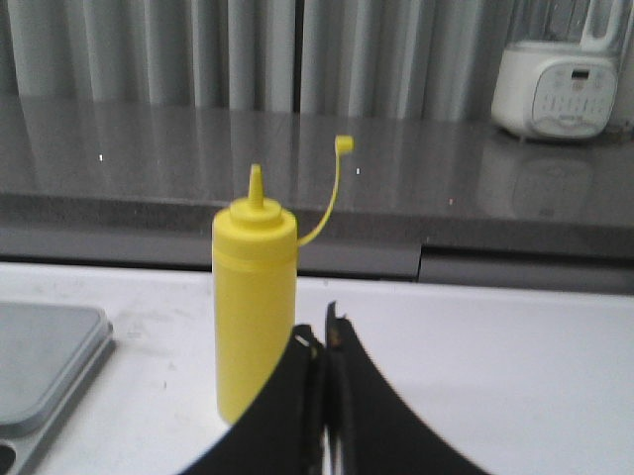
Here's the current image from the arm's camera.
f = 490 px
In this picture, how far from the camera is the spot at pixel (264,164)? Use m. 0.748 meters
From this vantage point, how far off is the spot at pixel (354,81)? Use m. 1.121 meters
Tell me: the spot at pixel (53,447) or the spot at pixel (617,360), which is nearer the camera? the spot at pixel (53,447)
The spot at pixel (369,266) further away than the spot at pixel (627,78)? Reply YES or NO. NO
